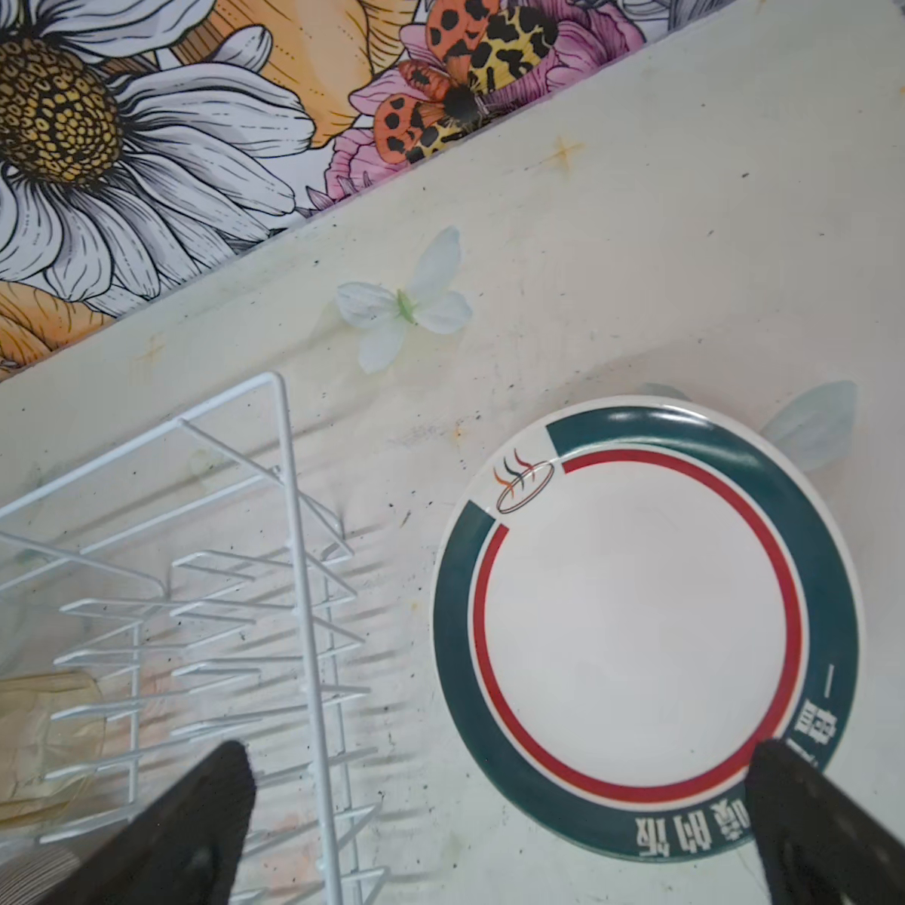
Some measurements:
### To keep the part of the dish rack near (103, 576) in view, which half of the photo should you cover, the right or left?
right

### Suppose you trimmed away the right half of the picture. Would most of the teal-and-red-rimmed plate near (646, 598) remain?
no

